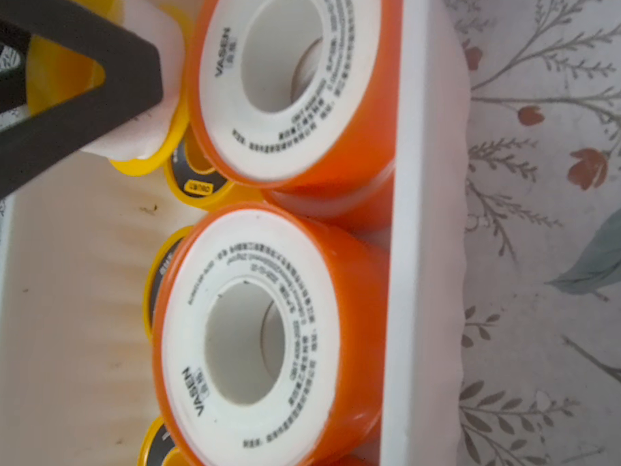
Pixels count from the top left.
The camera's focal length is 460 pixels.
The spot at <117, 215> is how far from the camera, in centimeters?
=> Roughly 20.9 centimeters from the viewpoint.
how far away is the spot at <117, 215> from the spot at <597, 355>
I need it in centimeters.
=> About 18.9 centimeters.
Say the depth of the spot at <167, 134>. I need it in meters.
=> I'd estimate 0.171 meters.
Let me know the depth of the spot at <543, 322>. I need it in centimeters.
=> Its depth is about 12.6 centimeters.
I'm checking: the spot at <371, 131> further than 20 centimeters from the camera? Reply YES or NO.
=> NO.
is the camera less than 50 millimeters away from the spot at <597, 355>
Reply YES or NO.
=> NO.
